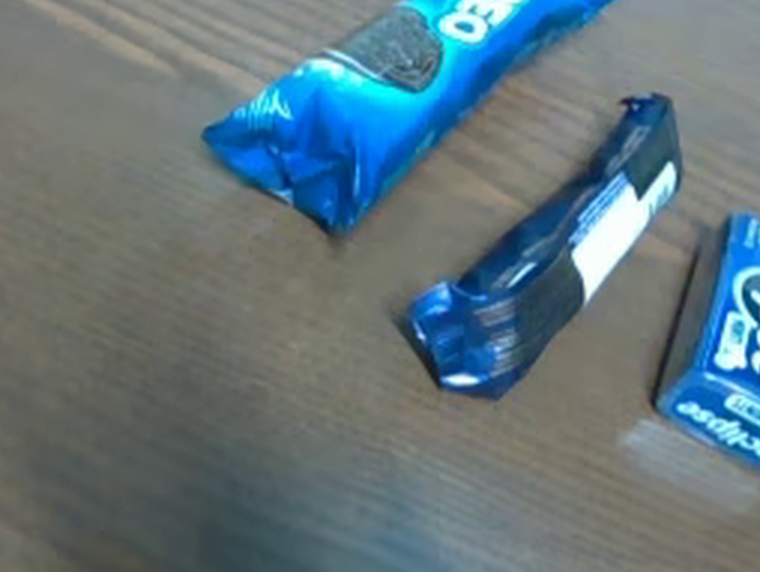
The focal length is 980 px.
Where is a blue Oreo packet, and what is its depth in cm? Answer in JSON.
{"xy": [339, 127], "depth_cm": 25.9}
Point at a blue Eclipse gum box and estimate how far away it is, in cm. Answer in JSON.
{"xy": [749, 351], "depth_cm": 26.8}
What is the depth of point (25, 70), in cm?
29.8
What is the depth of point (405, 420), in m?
0.255
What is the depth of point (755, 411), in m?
0.261
